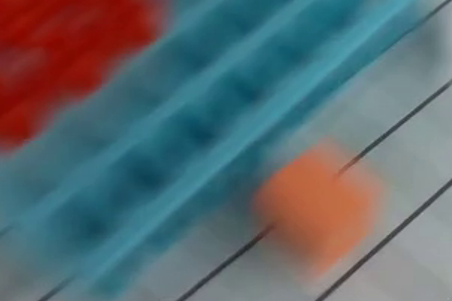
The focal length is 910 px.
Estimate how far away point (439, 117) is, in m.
0.46
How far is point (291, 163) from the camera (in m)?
0.40
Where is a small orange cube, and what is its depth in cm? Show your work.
Location: (318, 204)
Edges: (285, 167), (358, 241)
Span in the image = sqrt((358 - 285)**2 + (241 - 167)**2) = 104 px
Physical span ~ 4.4 cm
Distance from the camera = focal length * physical span / span in the image = 910 * 4.4 / 104 = 38.5 cm
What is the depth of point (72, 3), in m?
0.36
